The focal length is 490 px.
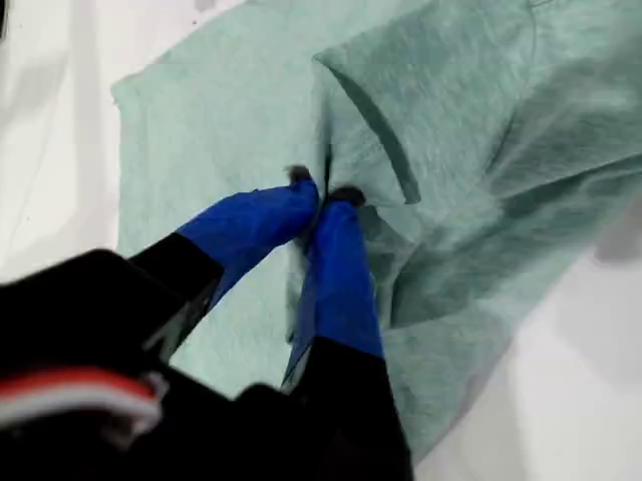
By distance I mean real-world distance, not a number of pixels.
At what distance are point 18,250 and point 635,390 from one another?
465mm

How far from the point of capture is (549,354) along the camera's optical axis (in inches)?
8.38

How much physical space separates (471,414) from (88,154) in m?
0.34

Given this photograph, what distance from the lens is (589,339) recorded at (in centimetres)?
20.6

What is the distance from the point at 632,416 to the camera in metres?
0.20

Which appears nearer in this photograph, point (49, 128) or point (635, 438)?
point (635, 438)

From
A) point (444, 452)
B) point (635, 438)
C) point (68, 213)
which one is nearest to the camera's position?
point (635, 438)

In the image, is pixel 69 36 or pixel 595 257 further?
pixel 69 36

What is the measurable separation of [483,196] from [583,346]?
0.256ft

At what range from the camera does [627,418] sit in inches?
7.75

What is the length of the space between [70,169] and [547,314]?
1.231 feet

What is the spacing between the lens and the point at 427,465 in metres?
0.23

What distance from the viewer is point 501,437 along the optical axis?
219mm

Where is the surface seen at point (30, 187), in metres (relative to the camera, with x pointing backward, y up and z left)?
(-0.442, 0.047, 0.256)

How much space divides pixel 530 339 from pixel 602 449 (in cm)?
4.9

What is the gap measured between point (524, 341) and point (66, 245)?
0.35m

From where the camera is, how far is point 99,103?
1.314 ft

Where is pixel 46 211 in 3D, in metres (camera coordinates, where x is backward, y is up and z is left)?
(-0.423, 0.025, 0.231)

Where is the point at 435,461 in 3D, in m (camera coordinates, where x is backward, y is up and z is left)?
(-0.231, -0.103, -0.055)

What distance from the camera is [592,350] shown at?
205mm

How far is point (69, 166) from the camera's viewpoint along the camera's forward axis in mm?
415

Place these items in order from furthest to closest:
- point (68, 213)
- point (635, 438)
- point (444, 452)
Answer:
point (68, 213)
point (444, 452)
point (635, 438)

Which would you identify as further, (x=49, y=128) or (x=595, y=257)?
(x=49, y=128)
